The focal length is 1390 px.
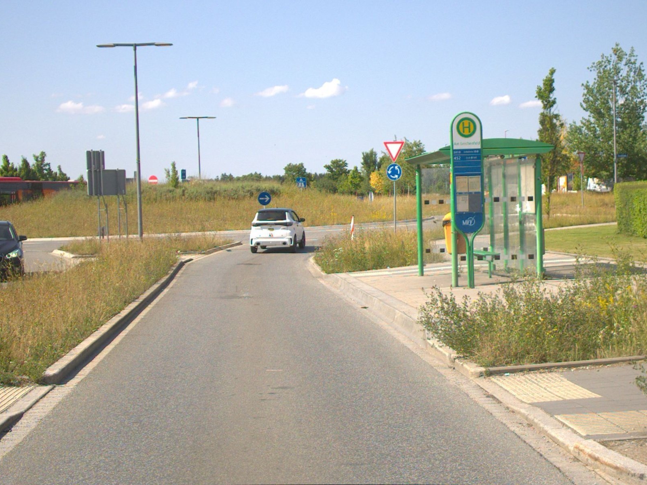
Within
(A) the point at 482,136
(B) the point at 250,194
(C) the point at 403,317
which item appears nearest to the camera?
(C) the point at 403,317

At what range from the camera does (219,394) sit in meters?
11.9

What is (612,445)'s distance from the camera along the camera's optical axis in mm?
8638

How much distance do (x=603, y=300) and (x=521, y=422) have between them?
5303mm

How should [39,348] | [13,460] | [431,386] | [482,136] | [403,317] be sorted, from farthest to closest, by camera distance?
[482,136]
[403,317]
[39,348]
[431,386]
[13,460]

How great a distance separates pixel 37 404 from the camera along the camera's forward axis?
1123 centimetres

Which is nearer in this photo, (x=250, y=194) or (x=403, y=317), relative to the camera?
(x=403, y=317)

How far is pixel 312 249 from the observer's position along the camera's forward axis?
4641 centimetres

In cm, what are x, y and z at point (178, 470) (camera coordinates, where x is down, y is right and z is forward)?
(137, -87, 838)

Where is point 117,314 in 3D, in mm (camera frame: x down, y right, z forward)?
(998, -2870, 19294)

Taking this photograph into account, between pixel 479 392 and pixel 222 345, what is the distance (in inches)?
204

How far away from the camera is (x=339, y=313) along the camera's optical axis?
21.6 metres

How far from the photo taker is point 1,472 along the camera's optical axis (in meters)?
8.39

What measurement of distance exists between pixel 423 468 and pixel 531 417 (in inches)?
83.7

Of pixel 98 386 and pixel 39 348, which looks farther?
pixel 39 348

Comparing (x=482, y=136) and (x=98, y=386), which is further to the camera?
(x=482, y=136)

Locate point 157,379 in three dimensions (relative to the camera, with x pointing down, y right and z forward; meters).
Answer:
(1.29, -1.57, 13.18)

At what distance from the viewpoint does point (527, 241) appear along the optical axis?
2403cm

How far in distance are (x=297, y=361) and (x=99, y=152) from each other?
33942mm

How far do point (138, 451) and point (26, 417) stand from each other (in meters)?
1.65

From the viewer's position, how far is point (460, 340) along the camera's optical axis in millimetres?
13497

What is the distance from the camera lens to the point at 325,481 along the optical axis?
8021mm

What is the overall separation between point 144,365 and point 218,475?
6.23m
